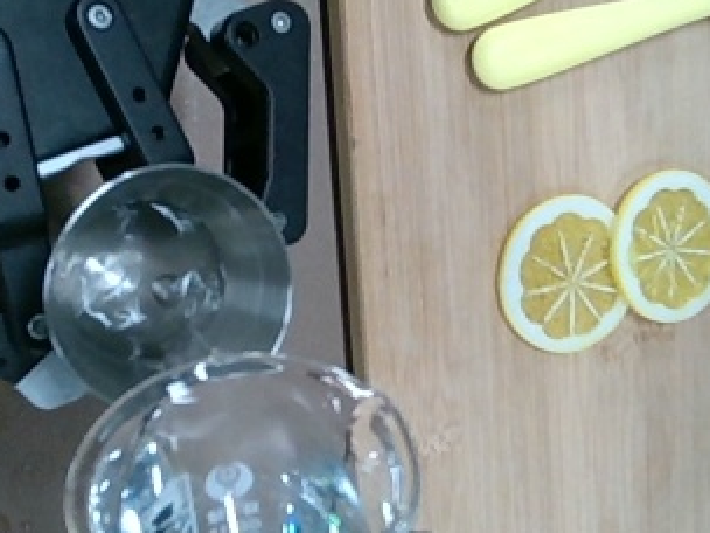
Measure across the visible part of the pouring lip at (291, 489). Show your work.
Physical size ≈ 5.6 cm
Opposite edges: (66, 489), (419, 489)
Size in pixels = 419 - 66 = 353 px
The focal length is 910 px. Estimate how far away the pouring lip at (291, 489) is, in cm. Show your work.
Depth = focal length × physical size / size in pixels = 910 × 5.6 / 353 = 14.4 cm
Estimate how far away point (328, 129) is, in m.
0.320
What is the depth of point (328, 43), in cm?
31.6
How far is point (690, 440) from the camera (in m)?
0.365
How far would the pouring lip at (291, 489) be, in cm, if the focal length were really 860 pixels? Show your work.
Depth = focal length × physical size / size in pixels = 860 × 5.6 / 353 = 13.6 cm
